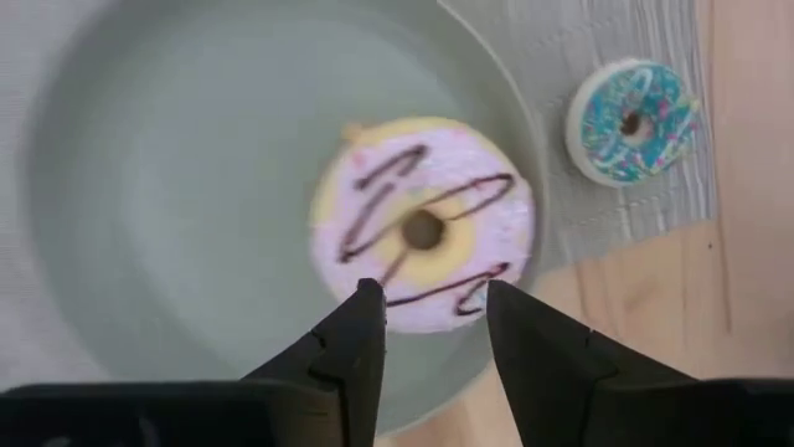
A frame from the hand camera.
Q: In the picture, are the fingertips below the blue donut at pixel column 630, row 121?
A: Yes.
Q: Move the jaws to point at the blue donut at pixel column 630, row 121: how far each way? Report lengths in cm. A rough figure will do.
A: 8cm right and 4cm up to line up with the blue donut at pixel column 630, row 121.
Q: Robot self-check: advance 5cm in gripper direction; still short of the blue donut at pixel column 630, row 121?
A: yes
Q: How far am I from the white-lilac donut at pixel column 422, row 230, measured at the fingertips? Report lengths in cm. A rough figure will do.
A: The fingertips are 4cm from the white-lilac donut at pixel column 422, row 230.
